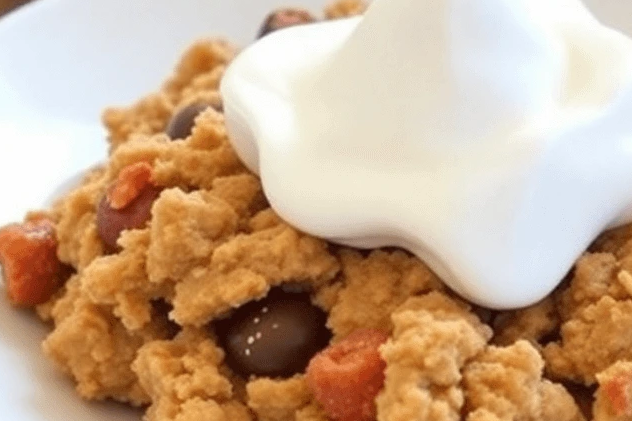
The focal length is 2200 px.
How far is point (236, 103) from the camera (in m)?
0.417
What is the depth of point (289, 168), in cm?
40.2
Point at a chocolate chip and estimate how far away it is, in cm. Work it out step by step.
Position in the image: (274, 335)
Edge pixels: (222, 347), (324, 321)
Span in pixels = sqrt((324 - 222)**2 + (347 - 321)**2) = 105 px
True span ~ 1.9 cm
Depth = focal length * true span / span in pixels = 2200 * 1.9 / 105 = 39.8 cm
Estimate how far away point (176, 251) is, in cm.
39.9
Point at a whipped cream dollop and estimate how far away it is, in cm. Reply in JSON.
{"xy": [458, 126], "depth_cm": 39.9}
